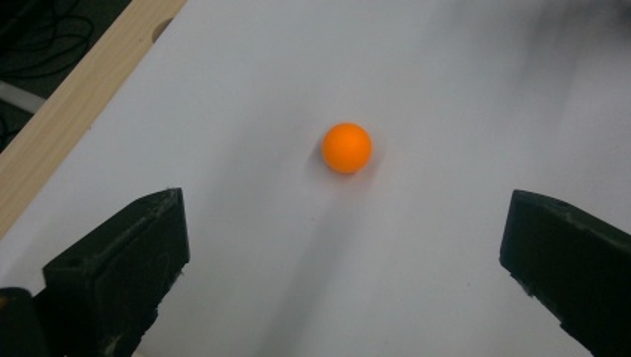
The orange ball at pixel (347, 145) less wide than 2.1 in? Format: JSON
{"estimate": true}
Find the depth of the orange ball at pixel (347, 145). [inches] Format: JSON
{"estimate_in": 9.8}
